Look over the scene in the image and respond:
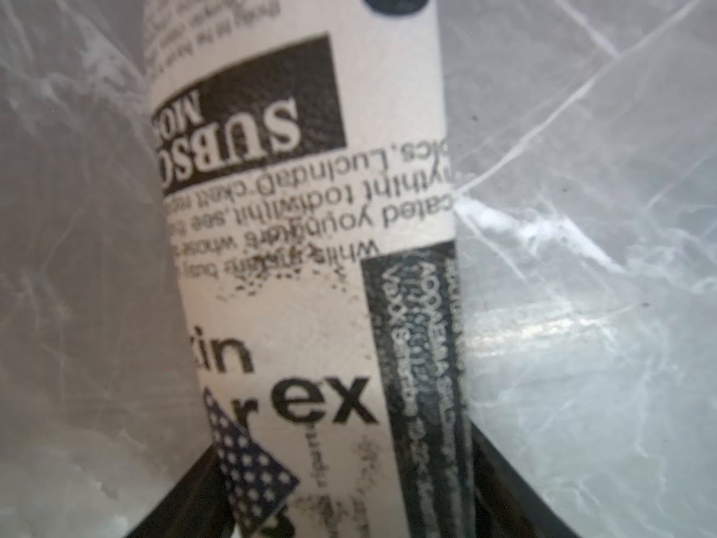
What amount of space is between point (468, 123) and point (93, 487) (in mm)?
167

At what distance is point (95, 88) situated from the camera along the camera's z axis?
0.265 feet

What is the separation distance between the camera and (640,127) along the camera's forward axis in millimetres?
79

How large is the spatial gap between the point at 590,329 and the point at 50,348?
16.8cm

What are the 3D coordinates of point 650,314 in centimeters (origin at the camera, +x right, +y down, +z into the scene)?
(8.4, 1.2, 8.8)

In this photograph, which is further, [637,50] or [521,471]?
[521,471]

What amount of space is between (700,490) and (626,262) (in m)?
0.08

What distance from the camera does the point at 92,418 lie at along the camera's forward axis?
0.332ft

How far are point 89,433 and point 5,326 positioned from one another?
1.67 inches

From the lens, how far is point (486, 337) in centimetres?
9.1

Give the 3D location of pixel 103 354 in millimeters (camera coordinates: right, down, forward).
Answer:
(-83, 26, 97)

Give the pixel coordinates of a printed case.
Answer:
[304, 210]

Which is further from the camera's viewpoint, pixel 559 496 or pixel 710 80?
pixel 559 496

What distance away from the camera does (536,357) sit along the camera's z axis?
0.09 metres

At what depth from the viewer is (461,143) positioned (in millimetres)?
81

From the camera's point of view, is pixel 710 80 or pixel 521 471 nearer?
pixel 710 80

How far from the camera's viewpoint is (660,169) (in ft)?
0.26

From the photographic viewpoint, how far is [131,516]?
0.356 feet
